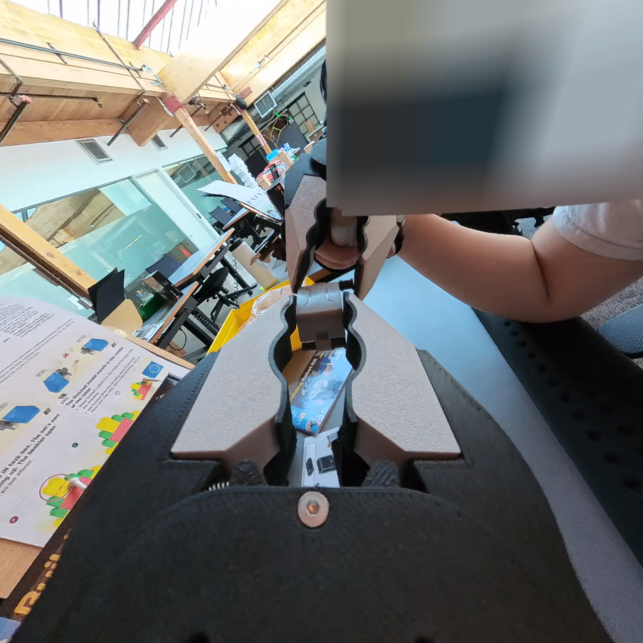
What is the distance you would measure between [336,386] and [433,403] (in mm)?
451

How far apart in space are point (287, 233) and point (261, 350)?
0.352 ft

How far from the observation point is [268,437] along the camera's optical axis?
7.0cm

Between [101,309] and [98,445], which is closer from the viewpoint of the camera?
[98,445]

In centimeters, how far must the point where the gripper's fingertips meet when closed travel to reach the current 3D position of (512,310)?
30.7

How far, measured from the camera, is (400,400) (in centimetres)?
7.6

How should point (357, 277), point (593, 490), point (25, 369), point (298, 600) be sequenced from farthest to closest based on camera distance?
1. point (25, 369)
2. point (593, 490)
3. point (357, 277)
4. point (298, 600)

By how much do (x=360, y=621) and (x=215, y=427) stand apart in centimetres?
4.8

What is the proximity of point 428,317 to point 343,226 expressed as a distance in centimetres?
34.3

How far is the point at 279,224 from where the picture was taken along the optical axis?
129.3cm

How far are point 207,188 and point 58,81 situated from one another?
13.343ft

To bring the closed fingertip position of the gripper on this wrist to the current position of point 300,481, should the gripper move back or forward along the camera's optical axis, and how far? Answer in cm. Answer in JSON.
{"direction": "forward", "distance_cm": 26.0}

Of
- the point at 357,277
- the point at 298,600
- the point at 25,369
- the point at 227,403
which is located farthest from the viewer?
the point at 25,369

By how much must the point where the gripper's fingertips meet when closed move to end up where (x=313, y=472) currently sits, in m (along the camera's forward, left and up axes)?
(0.259, 0.011, -0.244)

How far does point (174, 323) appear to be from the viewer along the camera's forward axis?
2.10 meters

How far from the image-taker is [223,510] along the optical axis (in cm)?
5.0

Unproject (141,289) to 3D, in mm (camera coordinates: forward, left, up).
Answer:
(4549, 3035, 545)

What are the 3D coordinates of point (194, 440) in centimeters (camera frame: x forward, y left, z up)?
(6.6, 3.1, -2.9)

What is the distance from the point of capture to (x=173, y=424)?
0.07 m

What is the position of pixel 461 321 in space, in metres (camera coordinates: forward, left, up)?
(0.468, -0.243, 0.000)

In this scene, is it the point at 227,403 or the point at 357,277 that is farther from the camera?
the point at 357,277

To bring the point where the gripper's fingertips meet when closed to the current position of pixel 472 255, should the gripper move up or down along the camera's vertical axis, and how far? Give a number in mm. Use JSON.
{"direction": "up", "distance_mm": 64}

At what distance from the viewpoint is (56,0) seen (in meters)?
3.70

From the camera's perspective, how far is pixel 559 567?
0.05 meters

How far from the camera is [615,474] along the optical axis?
23.4 cm

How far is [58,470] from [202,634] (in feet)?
1.54

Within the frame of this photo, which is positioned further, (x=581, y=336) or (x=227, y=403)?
(x=581, y=336)
